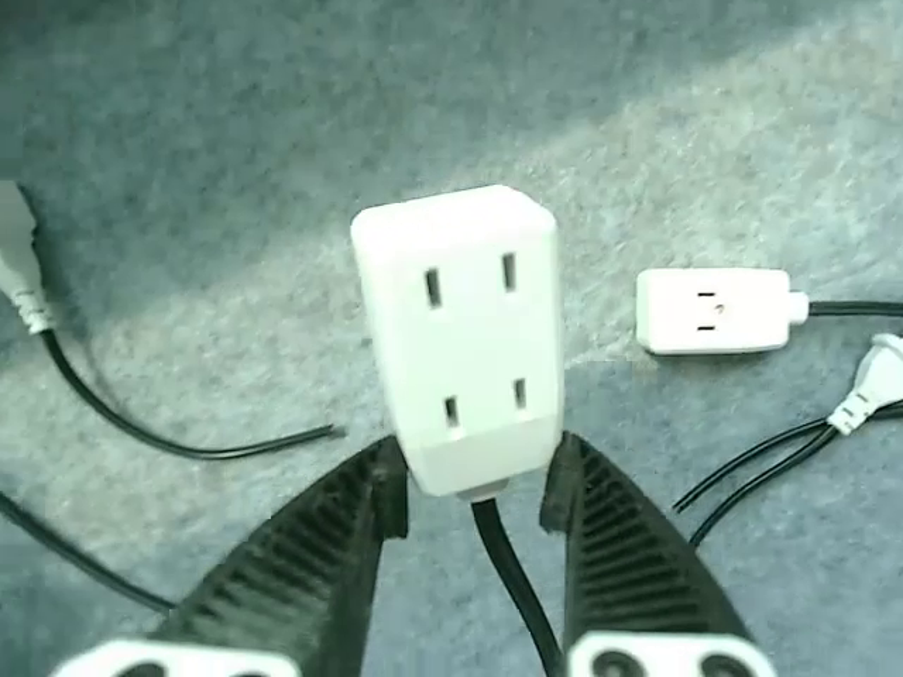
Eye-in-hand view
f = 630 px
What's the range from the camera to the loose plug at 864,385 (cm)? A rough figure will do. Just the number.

24

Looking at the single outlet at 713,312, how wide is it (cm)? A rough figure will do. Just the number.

3

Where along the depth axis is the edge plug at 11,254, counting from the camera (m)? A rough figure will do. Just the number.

0.23

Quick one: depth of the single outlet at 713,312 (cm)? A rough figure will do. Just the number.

23

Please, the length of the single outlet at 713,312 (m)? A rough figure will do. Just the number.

0.06

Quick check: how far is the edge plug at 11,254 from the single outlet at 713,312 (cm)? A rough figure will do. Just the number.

25

